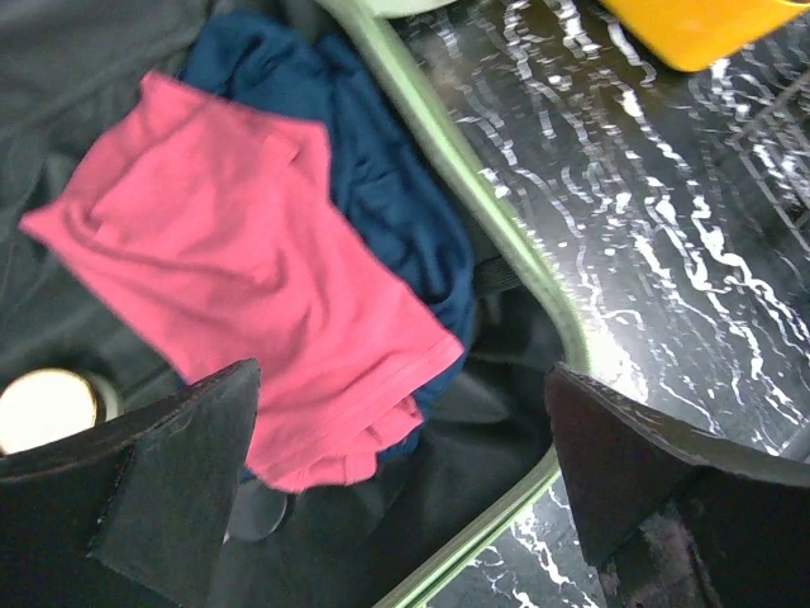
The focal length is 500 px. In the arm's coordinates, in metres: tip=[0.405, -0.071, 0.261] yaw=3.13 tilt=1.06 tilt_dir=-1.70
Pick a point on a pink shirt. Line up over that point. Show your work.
Pink shirt: pixel (241, 266)
Where the gripper would land: (346, 385)
Offset right in the image ≈ -0.068 m
Offset up in the image ≈ 0.072 m
Image right, in the arm's axes = (cos(yaw), sin(yaw)) = (cos(3.13), sin(3.13)) = (-1.000, 0.012)
Image up, in the arm's axes = (-sin(yaw), cos(yaw)) = (-0.012, -1.000)
Move = offset right * image right + offset up * image up = -0.068 * (-1.000, 0.012) + 0.072 * (-0.012, -1.000) = (0.067, -0.073) m
Goal = tip + move = (0.405, -0.071) + (0.067, -0.073) = (0.472, -0.144) m
Length of the move = sqrt(0.067^2 + (-0.073)^2) = 0.099 m
Lined up before moving (within 0.02 m)? 0.099 >= 0.02, so no
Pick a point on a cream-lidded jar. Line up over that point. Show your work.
Cream-lidded jar: pixel (44, 408)
Where the gripper would land: (346, 385)
Offset right in the image ≈ -0.179 m
Offset up in the image ≈ -0.017 m
Image right, in the arm's axes = (cos(yaw), sin(yaw)) = (cos(3.13), sin(3.13)) = (-1.000, 0.012)
Image up, in the arm's axes = (-sin(yaw), cos(yaw)) = (-0.012, -1.000)
Move = offset right * image right + offset up * image up = -0.179 * (-1.000, 0.012) + (-0.017) * (-0.012, -1.000) = (0.179, 0.015) m
Goal = tip + move = (0.405, -0.071) + (0.179, 0.015) = (0.584, -0.056) m
Length of the move = sqrt(0.179^2 + 0.015^2) = 0.180 m
Lined up before moving (within 0.02 m)? 0.180 >= 0.02, so no
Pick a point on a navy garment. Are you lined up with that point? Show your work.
Navy garment: pixel (380, 177)
Where the gripper would land: (346, 385)
Offset right in the image ≈ 0.018 m
Offset up in the image ≈ 0.141 m
Image right, in the arm's axes = (cos(yaw), sin(yaw)) = (cos(3.13), sin(3.13)) = (-1.000, 0.012)
Image up, in the arm's axes = (-sin(yaw), cos(yaw)) = (-0.012, -1.000)
Move = offset right * image right + offset up * image up = 0.018 * (-1.000, 0.012) + 0.141 * (-0.012, -1.000) = (-0.020, -0.141) m
Goal = tip + move = (0.405, -0.071) + (-0.020, -0.141) = (0.385, -0.212) m
Length of the move = sqrt((-0.020)^2 + (-0.141)^2) = 0.142 m
Lined up (within 0.02 m)? 0.142 >= 0.02, so no
